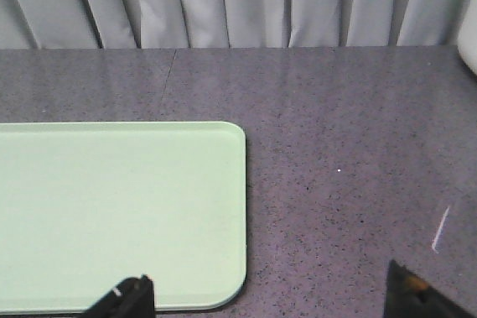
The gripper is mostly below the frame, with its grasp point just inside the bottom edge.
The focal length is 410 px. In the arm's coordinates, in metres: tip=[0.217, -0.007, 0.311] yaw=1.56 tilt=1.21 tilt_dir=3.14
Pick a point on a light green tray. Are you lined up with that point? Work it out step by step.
Light green tray: pixel (110, 216)
Going straight down, the gripper lands: below the picture
Offset right in the picture ≈ -0.159 m
Offset up in the picture ≈ 0.228 m
Picture right, in the arm's axes = (cos(yaw), sin(yaw)) = (cos(1.56), sin(1.56)) = (0.011, 1.000)
Picture up, in the arm's axes = (-sin(yaw), cos(yaw)) = (-1.000, 0.011)
Move = offset right × picture right + offset up × picture up = -0.159 × (0.011, 1.000) + 0.228 × (-1.000, 0.011) = (-0.230, -0.156) m
Target = tip + move = (0.217, -0.007) + (-0.230, -0.156) = (-0.013, -0.163) m
Distance to move = √((-0.230)² + (-0.156)²) = 0.278 m
Lined up (within 0.02 m)? 0.278 ≥ 0.02, so no
